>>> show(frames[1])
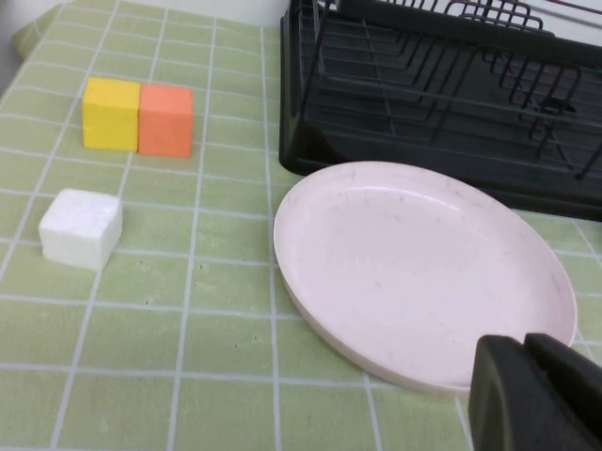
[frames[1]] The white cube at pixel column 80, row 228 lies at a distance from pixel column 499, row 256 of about 11 inches.
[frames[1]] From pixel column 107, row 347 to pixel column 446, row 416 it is 7 inches.
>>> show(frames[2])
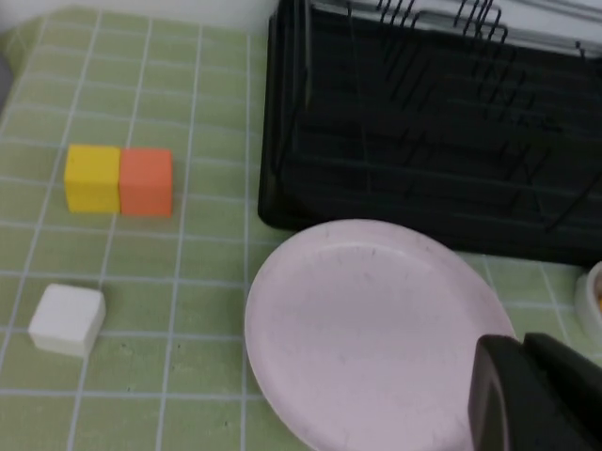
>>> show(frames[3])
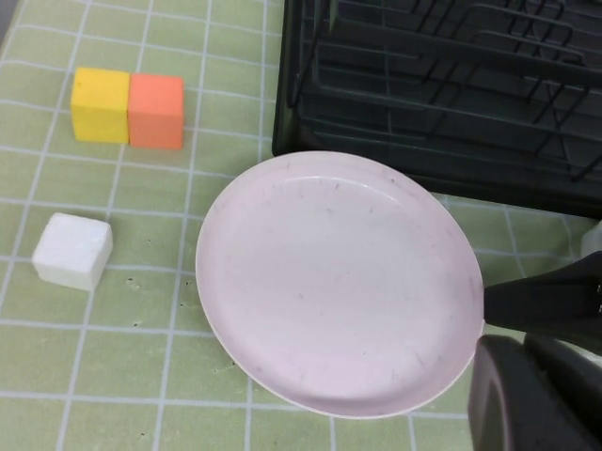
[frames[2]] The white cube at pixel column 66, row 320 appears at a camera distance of 14 inches.
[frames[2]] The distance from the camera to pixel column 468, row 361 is 16 inches.
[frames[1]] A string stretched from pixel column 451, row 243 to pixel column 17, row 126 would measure 13 inches.
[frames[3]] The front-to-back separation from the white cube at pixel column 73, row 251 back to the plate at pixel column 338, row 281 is 2 inches.
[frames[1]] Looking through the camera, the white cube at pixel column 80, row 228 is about 12 inches away.
